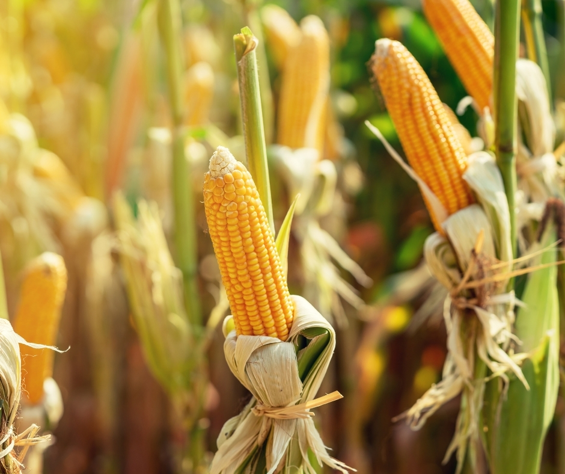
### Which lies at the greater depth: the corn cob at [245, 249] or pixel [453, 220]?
pixel [453, 220]

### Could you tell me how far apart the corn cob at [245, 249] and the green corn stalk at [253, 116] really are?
about 10.5 cm

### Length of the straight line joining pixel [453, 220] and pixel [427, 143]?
about 6.8 cm

